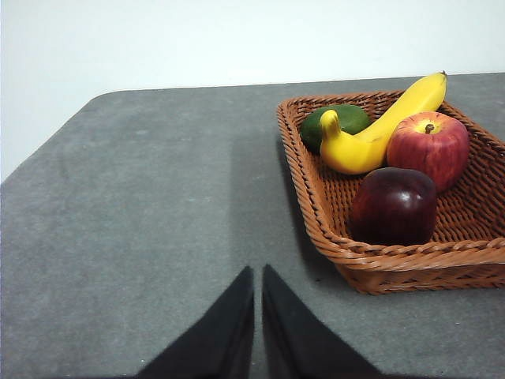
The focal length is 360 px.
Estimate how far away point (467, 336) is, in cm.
23.1
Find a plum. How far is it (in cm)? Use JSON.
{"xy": [394, 206], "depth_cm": 25.5}
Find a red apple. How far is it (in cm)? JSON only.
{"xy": [429, 147], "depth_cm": 30.9}
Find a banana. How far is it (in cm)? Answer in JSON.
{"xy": [377, 130], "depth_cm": 37.0}
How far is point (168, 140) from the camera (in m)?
0.497
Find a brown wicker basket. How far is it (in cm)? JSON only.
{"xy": [370, 264], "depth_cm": 20.8}
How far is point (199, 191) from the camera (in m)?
0.385
